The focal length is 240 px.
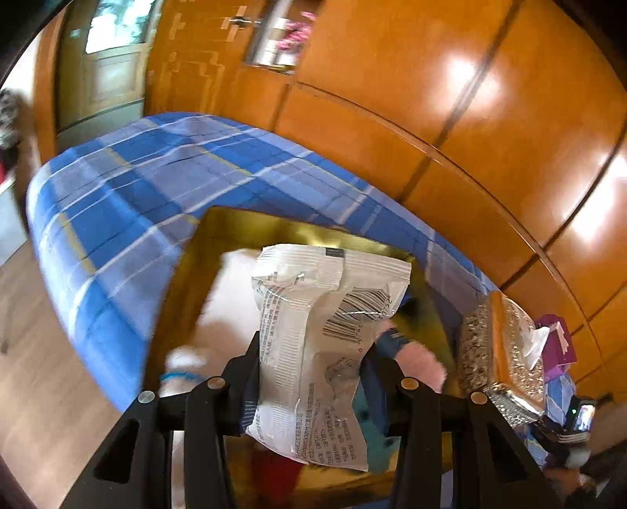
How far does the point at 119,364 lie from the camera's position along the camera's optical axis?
0.161m

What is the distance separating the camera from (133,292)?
0.198 metres

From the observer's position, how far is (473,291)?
0.420 metres

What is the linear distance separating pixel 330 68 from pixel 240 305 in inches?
22.09

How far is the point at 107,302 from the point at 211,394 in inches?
8.30

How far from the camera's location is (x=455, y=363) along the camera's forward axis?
263 mm

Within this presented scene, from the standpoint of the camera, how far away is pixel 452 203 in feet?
1.570

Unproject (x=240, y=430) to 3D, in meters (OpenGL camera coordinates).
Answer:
(-0.022, -0.049, -0.061)

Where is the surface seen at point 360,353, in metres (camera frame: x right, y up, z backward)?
(0.021, -0.035, -0.100)

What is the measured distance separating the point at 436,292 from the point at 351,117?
42.5 cm

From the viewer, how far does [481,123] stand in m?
0.337

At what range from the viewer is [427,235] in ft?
1.571

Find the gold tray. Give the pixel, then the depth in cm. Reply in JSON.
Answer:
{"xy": [243, 231], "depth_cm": 27.6}

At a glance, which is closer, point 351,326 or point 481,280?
point 351,326

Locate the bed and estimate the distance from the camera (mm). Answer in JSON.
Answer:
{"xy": [129, 188], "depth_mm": 281}

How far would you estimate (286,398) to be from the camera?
3.72 inches

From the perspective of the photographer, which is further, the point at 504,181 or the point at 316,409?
the point at 504,181

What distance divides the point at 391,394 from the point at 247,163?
0.460 metres

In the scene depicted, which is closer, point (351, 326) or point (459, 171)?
point (351, 326)

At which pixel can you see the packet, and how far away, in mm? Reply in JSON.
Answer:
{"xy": [325, 313], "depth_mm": 101}
